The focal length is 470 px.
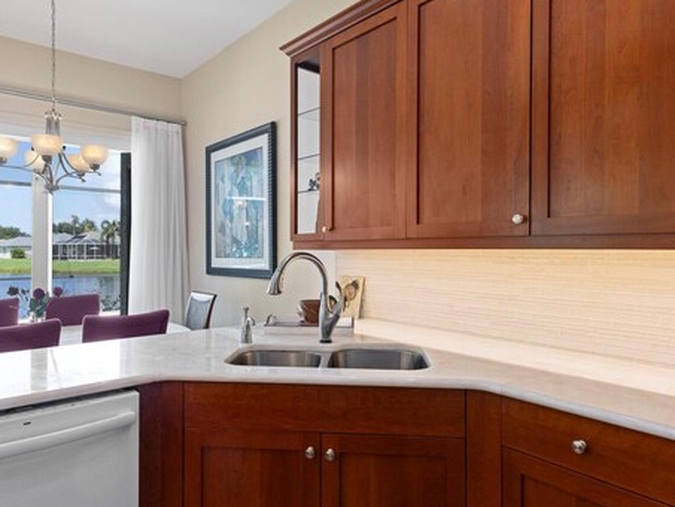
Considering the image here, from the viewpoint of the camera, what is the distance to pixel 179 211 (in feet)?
13.6

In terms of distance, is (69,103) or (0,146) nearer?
(0,146)

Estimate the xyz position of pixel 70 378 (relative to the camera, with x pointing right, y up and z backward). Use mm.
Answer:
(-838, -390, -1463)

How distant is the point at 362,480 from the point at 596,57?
144 centimetres

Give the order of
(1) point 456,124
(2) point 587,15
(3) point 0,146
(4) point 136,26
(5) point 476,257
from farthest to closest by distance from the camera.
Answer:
(4) point 136,26 > (3) point 0,146 > (5) point 476,257 > (1) point 456,124 > (2) point 587,15

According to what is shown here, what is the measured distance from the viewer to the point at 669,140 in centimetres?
122

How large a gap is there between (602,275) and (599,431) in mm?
607

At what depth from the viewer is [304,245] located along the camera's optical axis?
2.34 m

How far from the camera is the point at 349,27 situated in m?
2.07

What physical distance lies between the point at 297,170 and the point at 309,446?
1362mm

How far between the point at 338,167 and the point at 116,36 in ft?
7.80

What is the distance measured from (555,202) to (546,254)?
40cm

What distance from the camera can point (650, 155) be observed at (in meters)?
1.25

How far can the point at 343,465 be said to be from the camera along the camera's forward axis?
154 cm

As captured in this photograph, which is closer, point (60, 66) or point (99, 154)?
point (99, 154)

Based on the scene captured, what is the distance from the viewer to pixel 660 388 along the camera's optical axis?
1367 mm

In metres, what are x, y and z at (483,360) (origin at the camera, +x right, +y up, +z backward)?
(0.52, -0.38, -1.74)

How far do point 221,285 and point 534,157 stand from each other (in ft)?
9.10

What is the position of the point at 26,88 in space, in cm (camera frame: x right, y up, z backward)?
(-236, 125, -344)

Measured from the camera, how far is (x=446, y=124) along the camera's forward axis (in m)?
1.72

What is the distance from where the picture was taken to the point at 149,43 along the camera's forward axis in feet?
11.5

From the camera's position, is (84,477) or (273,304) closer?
(84,477)

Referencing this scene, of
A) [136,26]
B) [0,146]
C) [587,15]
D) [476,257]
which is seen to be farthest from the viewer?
[136,26]
